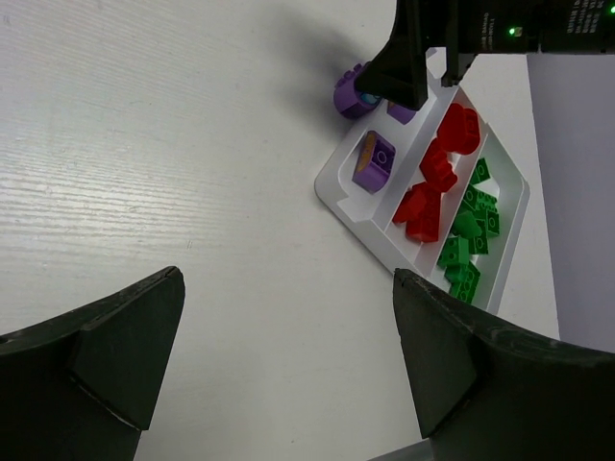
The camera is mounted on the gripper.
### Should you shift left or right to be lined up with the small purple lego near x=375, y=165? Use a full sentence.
The side of the gripper that the small purple lego near x=375, y=165 is on is the right.

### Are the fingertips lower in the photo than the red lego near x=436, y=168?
Yes.

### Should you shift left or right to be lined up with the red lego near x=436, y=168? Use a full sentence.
The side of the gripper that the red lego near x=436, y=168 is on is the right.

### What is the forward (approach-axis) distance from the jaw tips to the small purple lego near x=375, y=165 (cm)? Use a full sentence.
Depth-wise, along the approach, the small purple lego near x=375, y=165 lies in front of the fingers by 22.4 cm.

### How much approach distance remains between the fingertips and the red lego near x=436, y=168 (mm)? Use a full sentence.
The forward distance from the fingertips along the approach axis to the red lego near x=436, y=168 is 273 mm.

